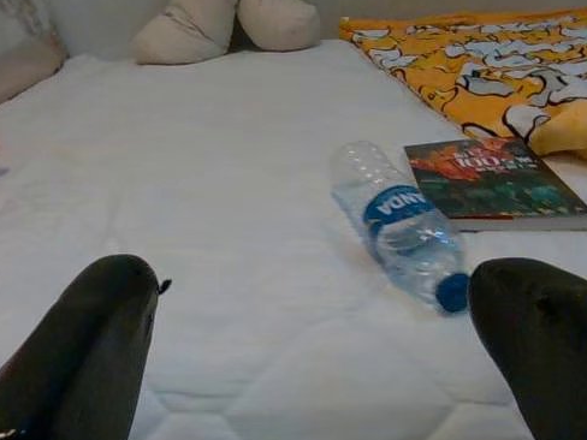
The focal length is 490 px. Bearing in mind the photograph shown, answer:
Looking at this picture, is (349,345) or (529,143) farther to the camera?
(529,143)

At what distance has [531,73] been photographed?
824mm

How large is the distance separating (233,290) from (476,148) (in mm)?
349

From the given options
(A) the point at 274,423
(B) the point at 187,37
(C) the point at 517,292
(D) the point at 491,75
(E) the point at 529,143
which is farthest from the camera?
(B) the point at 187,37

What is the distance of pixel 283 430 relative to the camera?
317 millimetres

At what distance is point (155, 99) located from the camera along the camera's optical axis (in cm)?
91.6

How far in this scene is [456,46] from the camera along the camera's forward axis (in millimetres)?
1070

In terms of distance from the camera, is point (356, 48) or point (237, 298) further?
point (356, 48)

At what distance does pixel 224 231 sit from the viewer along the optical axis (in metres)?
0.475

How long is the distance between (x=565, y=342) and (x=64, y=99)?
1057mm

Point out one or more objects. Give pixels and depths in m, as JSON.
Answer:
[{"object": "bottle", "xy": [401, 223], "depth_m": 0.391}, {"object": "bed", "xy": [232, 249], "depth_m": 0.446}, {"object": "book", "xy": [496, 183], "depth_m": 0.496}]

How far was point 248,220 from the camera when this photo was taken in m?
0.490

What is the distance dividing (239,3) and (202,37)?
127 mm

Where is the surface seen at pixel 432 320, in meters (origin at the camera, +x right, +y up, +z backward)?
(0.101, -0.073, -0.356)

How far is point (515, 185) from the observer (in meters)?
0.490

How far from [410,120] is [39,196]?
0.507 meters

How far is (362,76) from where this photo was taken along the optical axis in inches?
37.83

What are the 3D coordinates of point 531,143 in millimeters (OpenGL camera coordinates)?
(272, 87, -569)
